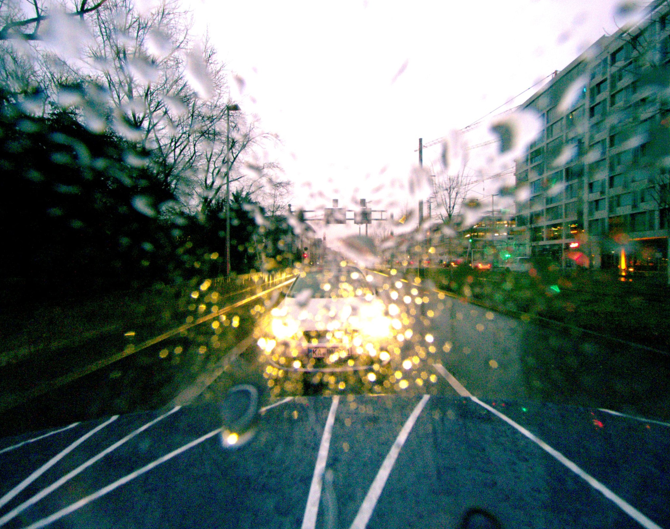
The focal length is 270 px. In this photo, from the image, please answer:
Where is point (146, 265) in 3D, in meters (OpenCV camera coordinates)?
(-5.75, 0.03, 8.17)

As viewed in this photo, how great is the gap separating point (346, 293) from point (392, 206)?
2478 centimetres

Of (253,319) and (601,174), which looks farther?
(601,174)

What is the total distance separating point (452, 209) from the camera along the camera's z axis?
44.7 feet

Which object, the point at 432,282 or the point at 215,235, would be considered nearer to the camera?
the point at 432,282

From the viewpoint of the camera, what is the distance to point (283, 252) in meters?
33.5

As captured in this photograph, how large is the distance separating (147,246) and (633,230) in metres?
51.2

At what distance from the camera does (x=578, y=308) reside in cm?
775

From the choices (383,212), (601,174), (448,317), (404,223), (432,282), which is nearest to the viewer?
(448,317)

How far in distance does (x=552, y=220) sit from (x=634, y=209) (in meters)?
15.5

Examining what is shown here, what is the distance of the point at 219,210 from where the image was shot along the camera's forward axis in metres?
21.3

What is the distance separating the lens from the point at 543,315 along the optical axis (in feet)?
21.9

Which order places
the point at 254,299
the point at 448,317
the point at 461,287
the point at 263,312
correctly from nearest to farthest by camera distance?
1. the point at 448,317
2. the point at 263,312
3. the point at 254,299
4. the point at 461,287

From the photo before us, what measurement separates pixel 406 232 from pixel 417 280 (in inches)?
269

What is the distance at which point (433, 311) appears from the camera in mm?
8220

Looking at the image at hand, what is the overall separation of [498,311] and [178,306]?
907 cm

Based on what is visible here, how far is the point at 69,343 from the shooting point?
4.60 meters

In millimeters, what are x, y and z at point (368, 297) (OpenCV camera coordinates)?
(779, 761, 6094)

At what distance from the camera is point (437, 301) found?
9950 mm

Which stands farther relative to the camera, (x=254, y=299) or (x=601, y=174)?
(x=601, y=174)

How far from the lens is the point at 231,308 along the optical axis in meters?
9.23

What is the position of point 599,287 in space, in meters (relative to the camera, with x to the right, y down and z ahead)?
(13.04, 1.10, 12.94)

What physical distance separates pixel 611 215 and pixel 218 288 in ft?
166
